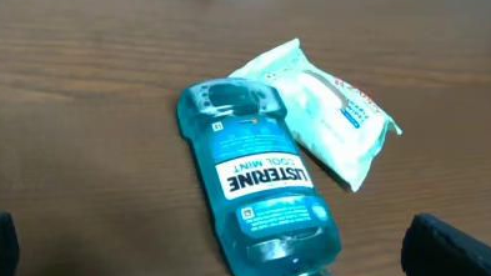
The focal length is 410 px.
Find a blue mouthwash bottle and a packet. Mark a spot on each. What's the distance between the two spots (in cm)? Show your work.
Blue mouthwash bottle: pixel (275, 230), depth ≈ 21.1 cm
Packet: pixel (339, 124), depth ≈ 28.6 cm
Gap in the image plane ≈ 7.6 cm
Depth gap = 28.6 - 21.1 = 7.5 cm
Straight-line distance = √(gap in the image plane² + depth gap²) = √(7.6² + 7.5²) = 10.7 cm
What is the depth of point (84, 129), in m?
0.28
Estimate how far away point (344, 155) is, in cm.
28.0
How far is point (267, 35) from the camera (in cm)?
41.3
